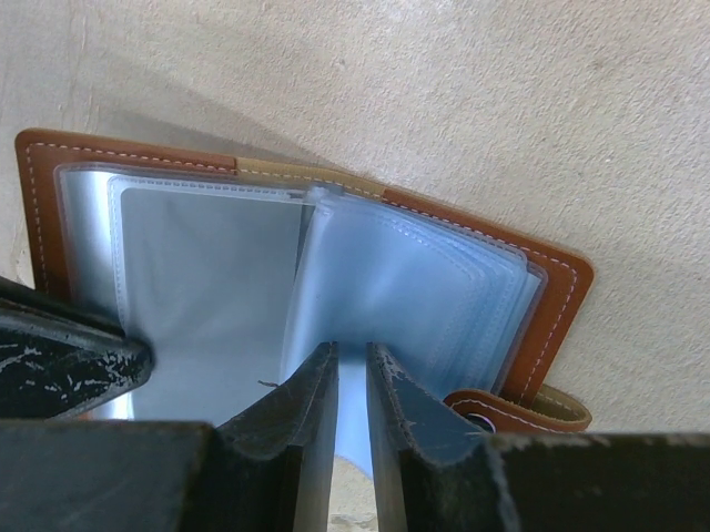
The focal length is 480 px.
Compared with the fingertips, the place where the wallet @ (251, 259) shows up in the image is higher.
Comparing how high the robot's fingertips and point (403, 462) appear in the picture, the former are higher.
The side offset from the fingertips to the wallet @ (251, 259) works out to 2.9 centimetres to the left.
